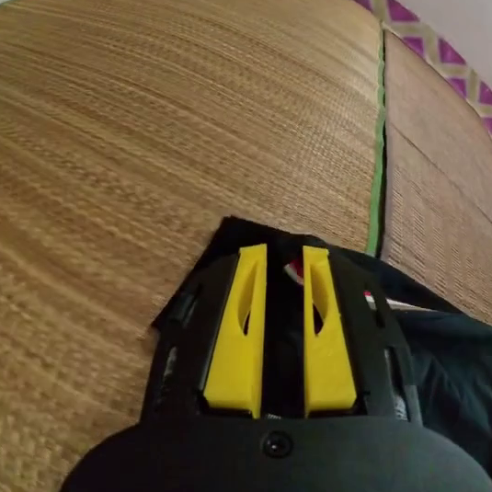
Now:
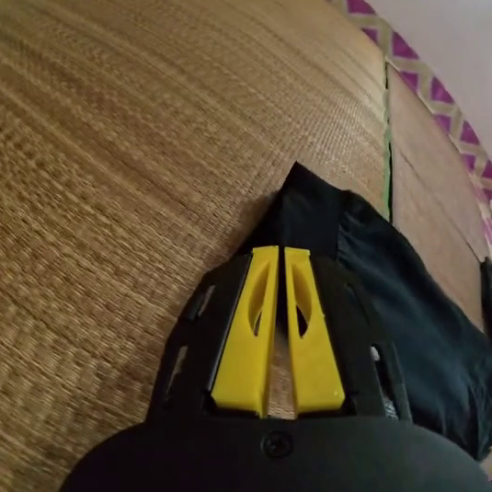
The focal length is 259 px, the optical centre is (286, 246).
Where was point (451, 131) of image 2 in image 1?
[468, 94]
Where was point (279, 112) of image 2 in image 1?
[219, 129]
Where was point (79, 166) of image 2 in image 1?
[3, 263]
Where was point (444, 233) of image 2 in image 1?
[463, 221]
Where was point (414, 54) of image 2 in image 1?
[413, 17]
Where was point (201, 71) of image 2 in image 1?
[121, 108]
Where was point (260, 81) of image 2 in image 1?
[197, 95]
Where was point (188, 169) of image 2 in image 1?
[100, 240]
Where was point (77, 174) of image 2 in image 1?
[3, 271]
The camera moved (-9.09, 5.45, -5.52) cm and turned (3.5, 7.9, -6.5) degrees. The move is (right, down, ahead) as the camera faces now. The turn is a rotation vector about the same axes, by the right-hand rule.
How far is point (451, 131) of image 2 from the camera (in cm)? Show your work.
Same point in image 1: (468, 94)
Lens distortion: too large to triangulate
Estimated depth ≈ 155.9 cm
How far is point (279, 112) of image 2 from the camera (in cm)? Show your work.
Same point in image 1: (219, 129)
Lens distortion: too large to triangulate
Estimated depth ≈ 32.8 cm
